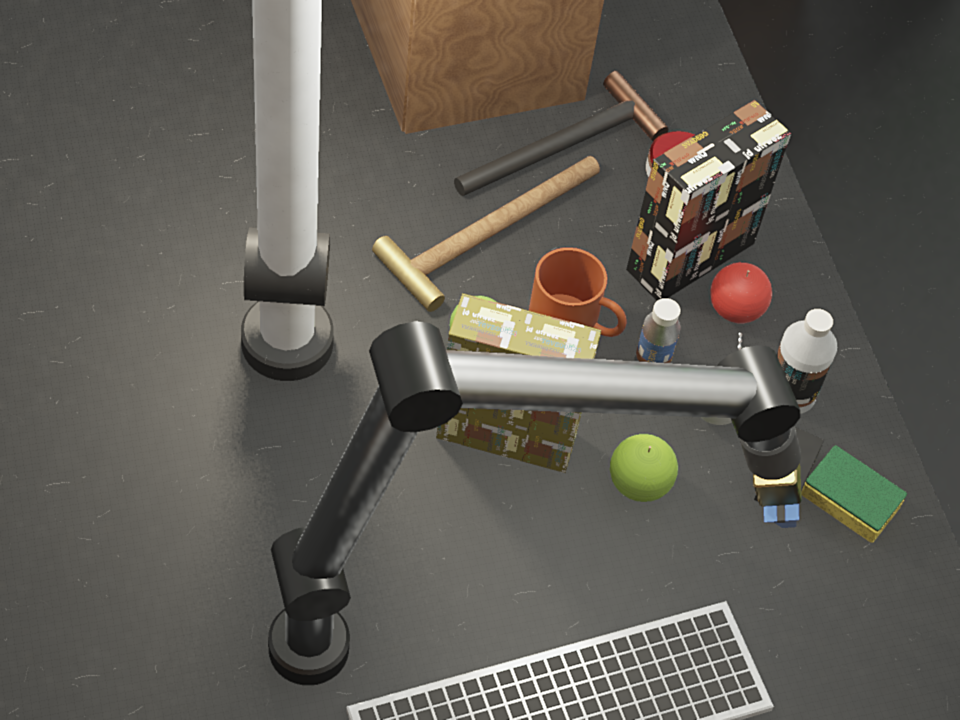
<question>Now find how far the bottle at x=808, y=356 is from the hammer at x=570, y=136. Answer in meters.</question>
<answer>0.47</answer>
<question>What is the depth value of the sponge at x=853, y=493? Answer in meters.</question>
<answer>2.14</answer>
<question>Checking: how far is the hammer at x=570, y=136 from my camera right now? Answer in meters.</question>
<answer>2.42</answer>
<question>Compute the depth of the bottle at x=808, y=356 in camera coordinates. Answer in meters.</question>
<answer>2.14</answer>
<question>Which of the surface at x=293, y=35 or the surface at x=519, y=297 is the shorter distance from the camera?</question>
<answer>surface at x=293, y=35</answer>
